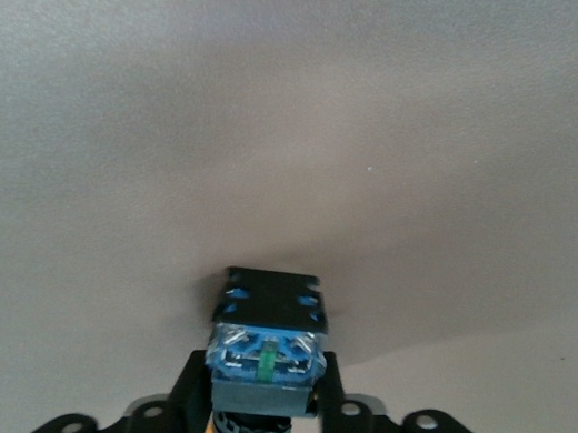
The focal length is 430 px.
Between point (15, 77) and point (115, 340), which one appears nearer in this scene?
point (15, 77)

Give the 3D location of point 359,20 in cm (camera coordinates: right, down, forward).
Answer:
(1.8, -5.1, 11.2)

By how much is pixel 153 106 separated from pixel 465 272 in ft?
0.384

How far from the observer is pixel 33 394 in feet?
0.548

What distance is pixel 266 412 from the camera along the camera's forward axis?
0.131 meters

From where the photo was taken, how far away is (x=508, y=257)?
150 millimetres

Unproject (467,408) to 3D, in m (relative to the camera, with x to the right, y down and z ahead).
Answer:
(0.078, 0.084, 0.187)

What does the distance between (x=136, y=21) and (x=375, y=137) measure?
0.072 metres

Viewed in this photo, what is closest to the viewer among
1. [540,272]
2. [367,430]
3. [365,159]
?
[367,430]

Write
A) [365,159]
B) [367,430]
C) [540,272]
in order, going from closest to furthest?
[367,430]
[365,159]
[540,272]

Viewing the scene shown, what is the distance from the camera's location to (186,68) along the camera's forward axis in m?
0.114

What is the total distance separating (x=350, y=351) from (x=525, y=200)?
3.27 inches

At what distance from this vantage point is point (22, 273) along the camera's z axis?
14.1cm

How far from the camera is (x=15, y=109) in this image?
4.59 inches

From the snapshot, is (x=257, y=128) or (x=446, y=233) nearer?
(x=257, y=128)

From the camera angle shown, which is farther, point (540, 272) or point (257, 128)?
point (540, 272)

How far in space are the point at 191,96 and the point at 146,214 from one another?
0.132 feet

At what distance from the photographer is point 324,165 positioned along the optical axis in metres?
0.130

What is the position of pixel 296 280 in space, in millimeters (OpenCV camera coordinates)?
(2, 22, 146)

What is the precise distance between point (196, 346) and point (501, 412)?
13.8 cm

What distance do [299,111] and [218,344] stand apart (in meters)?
0.072

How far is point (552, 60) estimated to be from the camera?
4.70 inches

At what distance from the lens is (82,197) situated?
0.426ft
